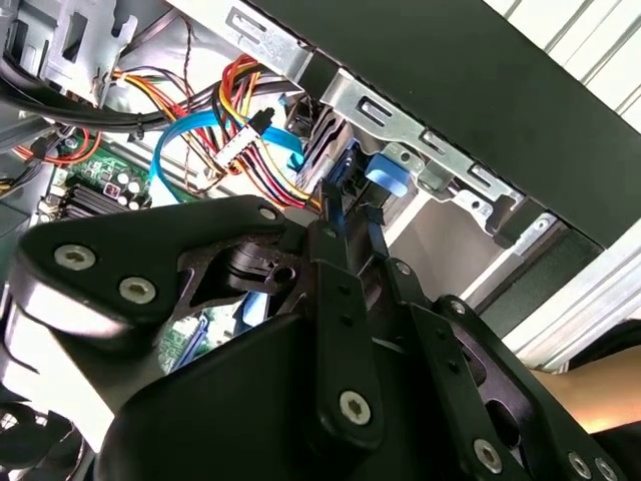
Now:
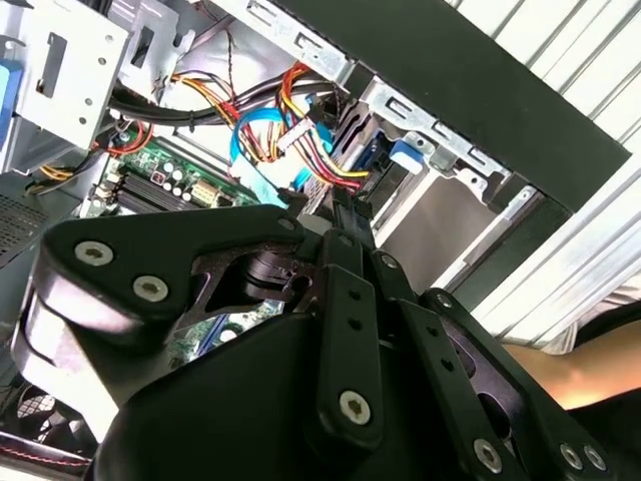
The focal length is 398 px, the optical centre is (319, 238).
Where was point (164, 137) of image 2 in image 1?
[119, 143]
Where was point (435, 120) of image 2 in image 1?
[423, 129]
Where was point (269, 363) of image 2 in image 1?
on the gripper
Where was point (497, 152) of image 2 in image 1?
[505, 172]
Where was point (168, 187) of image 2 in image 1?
[124, 201]
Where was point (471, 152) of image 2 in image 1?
[472, 170]
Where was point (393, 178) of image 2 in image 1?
[371, 201]
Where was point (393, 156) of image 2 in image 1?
[369, 174]
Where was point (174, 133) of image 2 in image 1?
[130, 139]
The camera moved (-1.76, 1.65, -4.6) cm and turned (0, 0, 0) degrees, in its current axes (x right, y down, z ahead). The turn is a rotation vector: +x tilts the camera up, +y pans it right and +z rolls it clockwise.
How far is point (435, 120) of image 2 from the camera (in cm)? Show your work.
Same point in image 1: (423, 129)
Lens distortion: small
Without the rotation = (423, 129) rotated by (0, 0, 0) degrees = (423, 129)
Parallax in x = 423 - 435 = -12 px
Pixels from centre = 423 - 319 = 104 px
Depth = (focal length * move right - pixels from centre * move ahead) / parallax = (398 * (-1.76) - 104 * (-4.6)) / (-12) = (-700.48 - (-478.4)) / (-12) = -222.08 / (-12) = 18.5 cm
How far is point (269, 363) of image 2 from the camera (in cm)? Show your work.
Same point in image 1: it moves with the camera, so can't triangulate
Estimated depth ~ 7.4 cm
